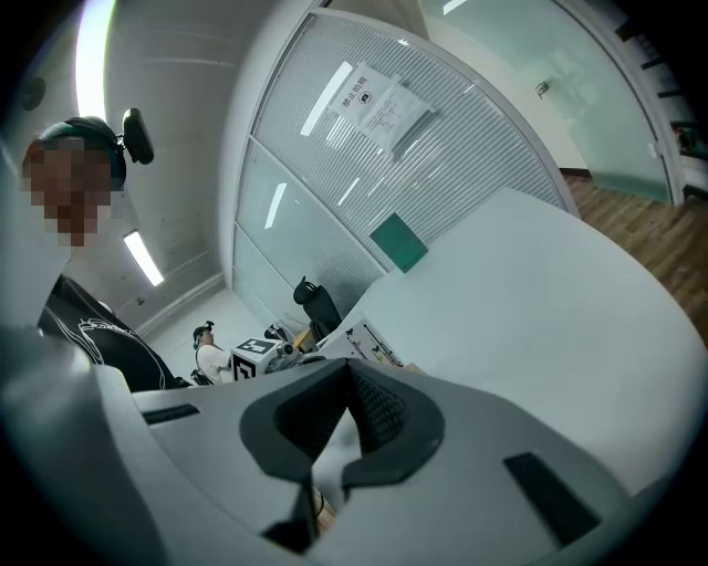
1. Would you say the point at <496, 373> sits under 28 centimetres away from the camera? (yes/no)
Yes
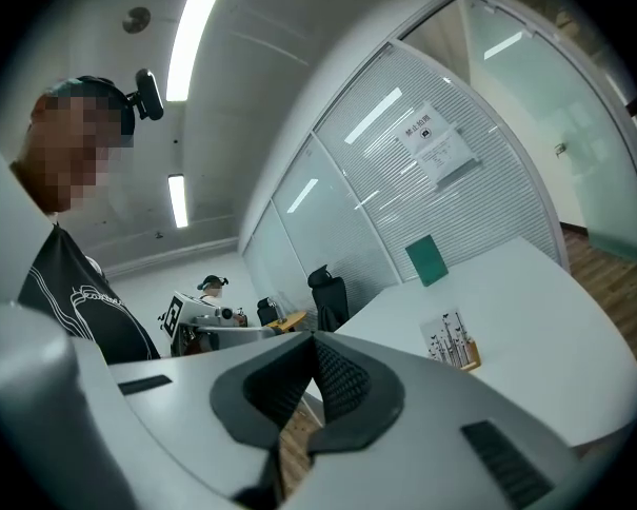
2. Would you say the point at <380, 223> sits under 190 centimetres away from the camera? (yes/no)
Yes
